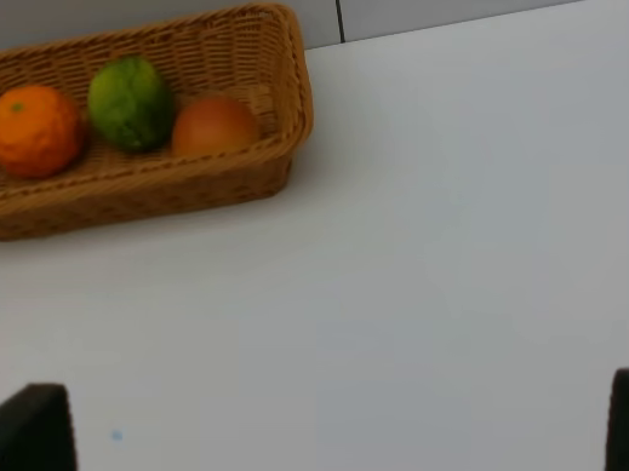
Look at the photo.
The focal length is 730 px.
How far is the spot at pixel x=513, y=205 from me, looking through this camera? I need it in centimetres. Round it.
About 51 cm.
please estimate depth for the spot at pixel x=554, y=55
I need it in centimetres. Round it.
About 62 cm.
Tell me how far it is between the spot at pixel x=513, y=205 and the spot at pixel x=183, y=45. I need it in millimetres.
About 311 mm.
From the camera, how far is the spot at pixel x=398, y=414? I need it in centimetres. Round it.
About 41 cm.
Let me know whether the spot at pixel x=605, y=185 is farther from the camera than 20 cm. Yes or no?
Yes.
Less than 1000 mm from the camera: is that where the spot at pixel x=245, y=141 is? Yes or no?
Yes.
